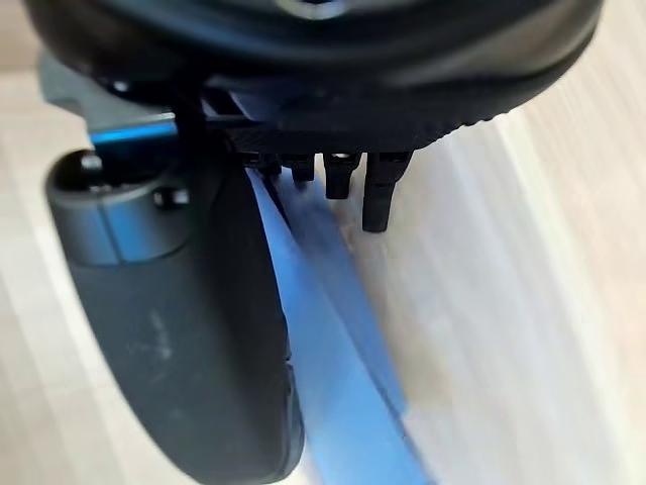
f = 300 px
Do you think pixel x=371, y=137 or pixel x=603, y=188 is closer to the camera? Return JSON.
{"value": "pixel x=371, y=137"}
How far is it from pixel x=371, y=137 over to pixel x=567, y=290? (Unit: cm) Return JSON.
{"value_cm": 16.2}
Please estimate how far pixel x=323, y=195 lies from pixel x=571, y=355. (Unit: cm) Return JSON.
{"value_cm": 16.4}
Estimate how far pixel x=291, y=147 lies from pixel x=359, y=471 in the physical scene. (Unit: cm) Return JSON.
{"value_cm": 18.1}
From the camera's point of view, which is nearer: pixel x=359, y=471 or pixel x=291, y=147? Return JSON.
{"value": "pixel x=291, y=147"}
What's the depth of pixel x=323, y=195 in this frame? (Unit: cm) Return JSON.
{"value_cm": 17.6}
